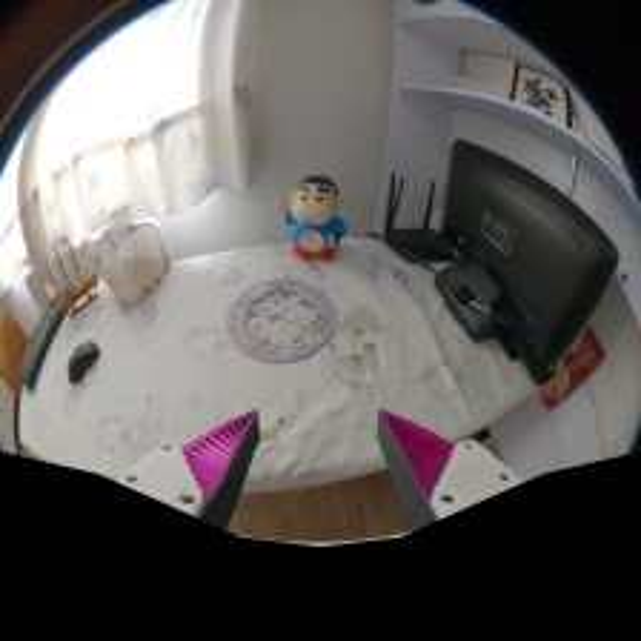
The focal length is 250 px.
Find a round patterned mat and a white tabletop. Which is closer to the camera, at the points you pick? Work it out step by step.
Round patterned mat: at (284, 316), depth ≈ 51.2 cm
White tabletop: at (173, 359), depth ≈ 42.0 cm
Compare the depths: 42.0 < 51.2
Closer: white tabletop
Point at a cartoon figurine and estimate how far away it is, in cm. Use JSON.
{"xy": [310, 216], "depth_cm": 52.5}
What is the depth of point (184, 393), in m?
0.376
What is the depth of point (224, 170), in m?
0.649
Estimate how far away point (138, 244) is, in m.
0.497
